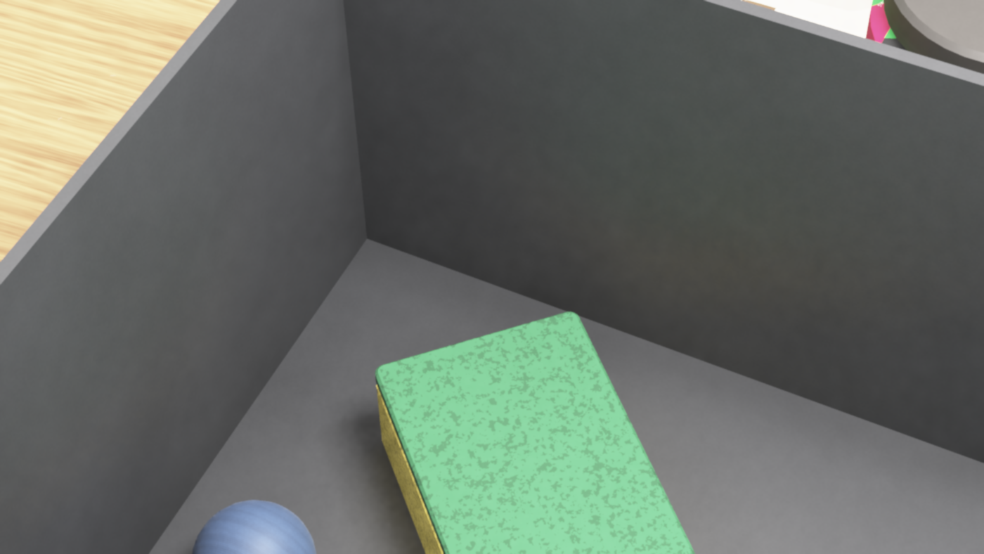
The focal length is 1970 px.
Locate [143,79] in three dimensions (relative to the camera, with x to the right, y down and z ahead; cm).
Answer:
(-14.2, -8.1, 80.1)

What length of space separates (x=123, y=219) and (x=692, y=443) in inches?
8.76

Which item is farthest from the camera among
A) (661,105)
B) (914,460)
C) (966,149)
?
(914,460)

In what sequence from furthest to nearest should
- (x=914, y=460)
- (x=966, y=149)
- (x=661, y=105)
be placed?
1. (x=914, y=460)
2. (x=661, y=105)
3. (x=966, y=149)

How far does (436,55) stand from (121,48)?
8.45 inches

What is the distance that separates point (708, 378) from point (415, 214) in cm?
12.1

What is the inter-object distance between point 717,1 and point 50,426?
22.8 cm

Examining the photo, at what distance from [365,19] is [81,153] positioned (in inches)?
6.97

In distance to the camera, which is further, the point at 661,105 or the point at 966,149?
the point at 661,105

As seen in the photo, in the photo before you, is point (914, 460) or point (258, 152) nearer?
point (258, 152)

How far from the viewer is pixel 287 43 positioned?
0.620m

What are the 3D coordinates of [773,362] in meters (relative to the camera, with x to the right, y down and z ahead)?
(0.098, 0.030, 0.683)

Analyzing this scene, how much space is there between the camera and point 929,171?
58.4cm

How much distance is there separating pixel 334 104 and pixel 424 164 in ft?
0.136

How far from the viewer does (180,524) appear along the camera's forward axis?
2.166ft

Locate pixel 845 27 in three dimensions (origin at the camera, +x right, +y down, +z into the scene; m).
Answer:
(0.351, -0.248, 1.956)

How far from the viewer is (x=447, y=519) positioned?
61.2 cm

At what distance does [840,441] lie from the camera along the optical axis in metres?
0.677

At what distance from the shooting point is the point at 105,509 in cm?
61.2

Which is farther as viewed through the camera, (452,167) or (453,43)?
(452,167)

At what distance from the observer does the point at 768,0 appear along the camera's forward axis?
198.3 centimetres

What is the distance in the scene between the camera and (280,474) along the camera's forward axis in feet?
2.206

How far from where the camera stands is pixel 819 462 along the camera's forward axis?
67.2 cm
